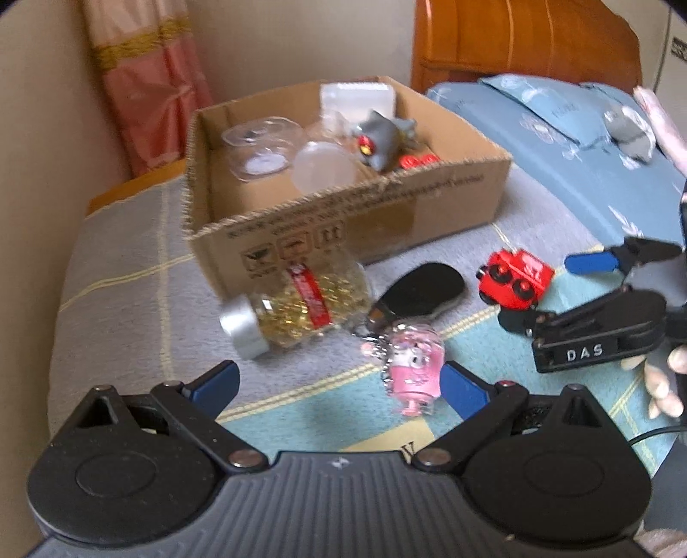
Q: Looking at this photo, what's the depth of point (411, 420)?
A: The camera is 17.8 centimeters from point (411, 420).
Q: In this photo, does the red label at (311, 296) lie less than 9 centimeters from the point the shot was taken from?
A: No
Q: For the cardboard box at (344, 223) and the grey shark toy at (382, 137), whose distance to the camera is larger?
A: The grey shark toy sits farther back.
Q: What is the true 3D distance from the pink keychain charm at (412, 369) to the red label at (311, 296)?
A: Somewhere around 7.1 centimeters.
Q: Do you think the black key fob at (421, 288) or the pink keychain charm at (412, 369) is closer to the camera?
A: the pink keychain charm
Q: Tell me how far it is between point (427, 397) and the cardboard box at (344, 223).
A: About 12.0 centimeters apart.
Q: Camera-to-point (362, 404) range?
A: It's roughly 18.6 centimeters from the lens.
